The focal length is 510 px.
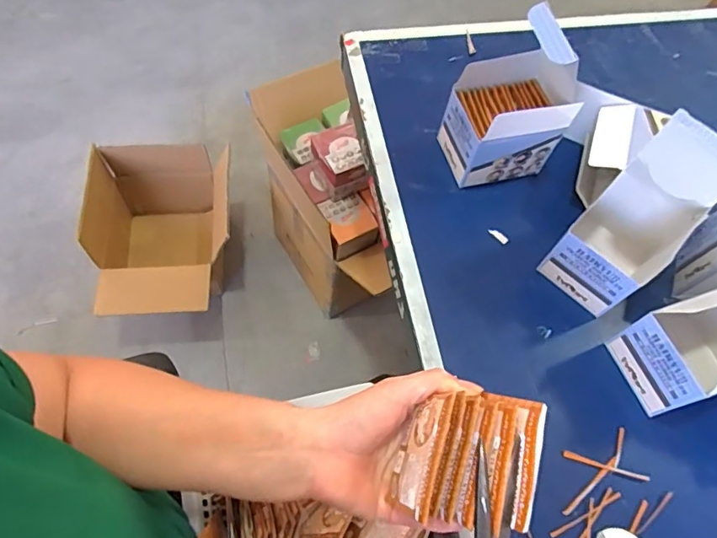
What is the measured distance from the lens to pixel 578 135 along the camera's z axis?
0.608m

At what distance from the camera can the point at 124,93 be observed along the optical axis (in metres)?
1.670

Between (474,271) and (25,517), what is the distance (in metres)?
0.427

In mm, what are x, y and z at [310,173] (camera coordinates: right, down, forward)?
(-101, -199, 1060)

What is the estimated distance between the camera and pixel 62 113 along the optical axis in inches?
63.29

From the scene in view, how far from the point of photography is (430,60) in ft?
2.246

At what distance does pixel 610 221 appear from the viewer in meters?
0.558

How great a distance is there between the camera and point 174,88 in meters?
1.680

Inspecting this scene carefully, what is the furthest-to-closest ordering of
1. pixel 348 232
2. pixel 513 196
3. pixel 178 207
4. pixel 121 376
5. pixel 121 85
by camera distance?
pixel 121 85
pixel 178 207
pixel 348 232
pixel 513 196
pixel 121 376

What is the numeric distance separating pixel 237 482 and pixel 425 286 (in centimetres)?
26.6

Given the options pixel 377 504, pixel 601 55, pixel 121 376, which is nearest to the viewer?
pixel 377 504

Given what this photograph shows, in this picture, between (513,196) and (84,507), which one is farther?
(513,196)

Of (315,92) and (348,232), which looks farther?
(315,92)

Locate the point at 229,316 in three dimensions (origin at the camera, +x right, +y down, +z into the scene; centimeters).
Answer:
(-34.2, 12.6, 134.2)

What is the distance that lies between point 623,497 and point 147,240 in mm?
1298

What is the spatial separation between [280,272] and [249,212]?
0.335 metres

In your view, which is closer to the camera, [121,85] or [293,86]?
[293,86]

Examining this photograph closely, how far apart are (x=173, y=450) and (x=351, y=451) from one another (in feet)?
0.423

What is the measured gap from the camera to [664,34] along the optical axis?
744mm

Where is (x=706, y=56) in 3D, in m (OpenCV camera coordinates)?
(0.485, -0.297, 0.729)

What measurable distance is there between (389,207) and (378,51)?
252 mm

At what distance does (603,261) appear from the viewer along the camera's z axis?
1.560ft

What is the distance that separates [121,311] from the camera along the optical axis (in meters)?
1.081
